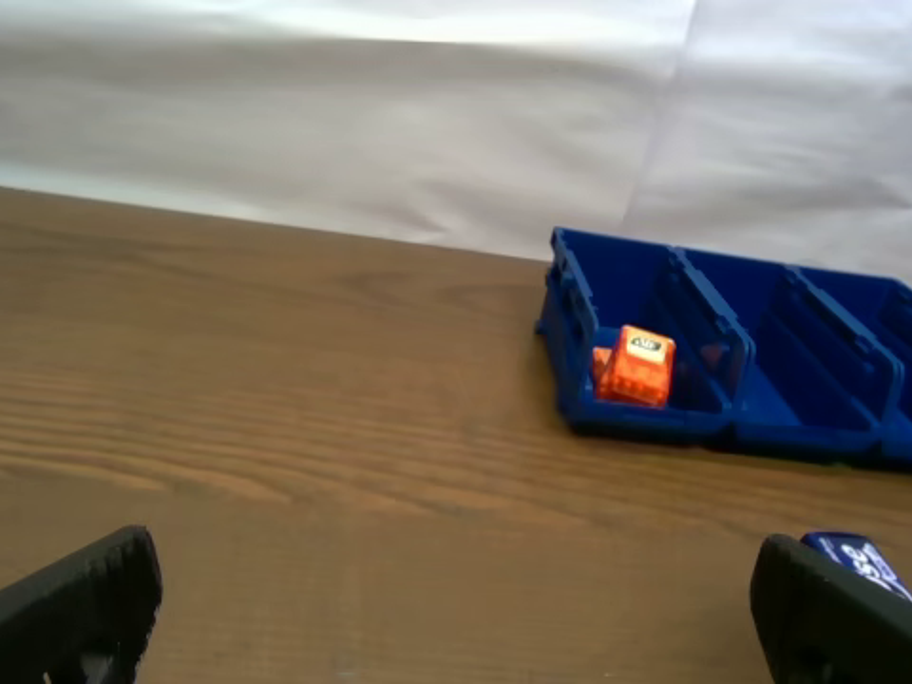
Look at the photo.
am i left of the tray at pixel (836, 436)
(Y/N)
Y
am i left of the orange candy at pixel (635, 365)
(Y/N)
Y
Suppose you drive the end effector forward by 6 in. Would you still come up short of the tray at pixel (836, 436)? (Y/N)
Y
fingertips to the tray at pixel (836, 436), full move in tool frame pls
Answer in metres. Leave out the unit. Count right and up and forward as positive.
[0.233, -0.151, 0.265]
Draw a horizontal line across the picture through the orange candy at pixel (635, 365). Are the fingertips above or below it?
below
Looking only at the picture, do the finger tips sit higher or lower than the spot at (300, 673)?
higher
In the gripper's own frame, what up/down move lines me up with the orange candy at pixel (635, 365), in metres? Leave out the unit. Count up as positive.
-0.114
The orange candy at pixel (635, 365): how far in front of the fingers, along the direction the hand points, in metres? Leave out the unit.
0.282
